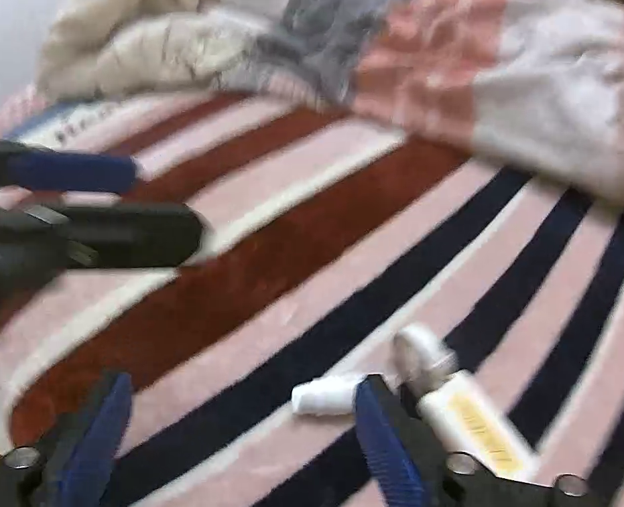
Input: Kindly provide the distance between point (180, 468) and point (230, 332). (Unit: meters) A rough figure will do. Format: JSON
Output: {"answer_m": 0.10}
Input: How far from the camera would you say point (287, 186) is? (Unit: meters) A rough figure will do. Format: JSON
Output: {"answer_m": 0.39}
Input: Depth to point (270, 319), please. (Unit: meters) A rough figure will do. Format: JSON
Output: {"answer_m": 0.29}
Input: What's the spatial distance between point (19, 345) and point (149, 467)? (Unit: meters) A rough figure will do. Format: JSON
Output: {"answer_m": 0.17}
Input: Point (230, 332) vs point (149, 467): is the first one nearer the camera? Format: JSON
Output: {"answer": false}
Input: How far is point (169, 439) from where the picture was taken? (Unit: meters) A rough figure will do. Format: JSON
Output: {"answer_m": 0.22}
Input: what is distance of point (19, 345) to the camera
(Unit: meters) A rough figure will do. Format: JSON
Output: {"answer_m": 0.28}
